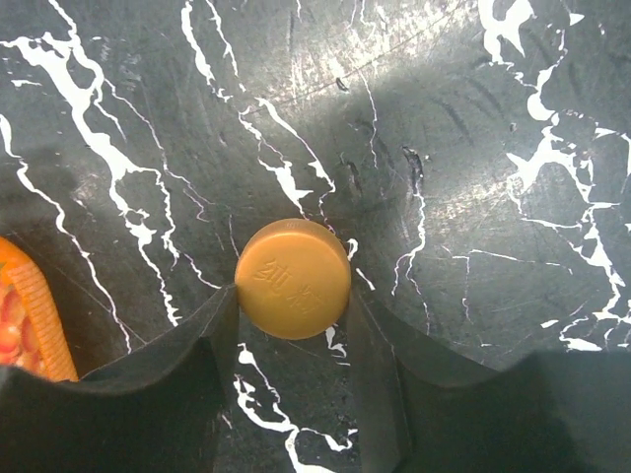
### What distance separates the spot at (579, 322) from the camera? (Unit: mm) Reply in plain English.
169mm.

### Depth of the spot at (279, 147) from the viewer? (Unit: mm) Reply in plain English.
Roughly 160mm.

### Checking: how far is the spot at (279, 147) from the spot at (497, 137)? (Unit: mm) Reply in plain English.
That's roughly 78mm.

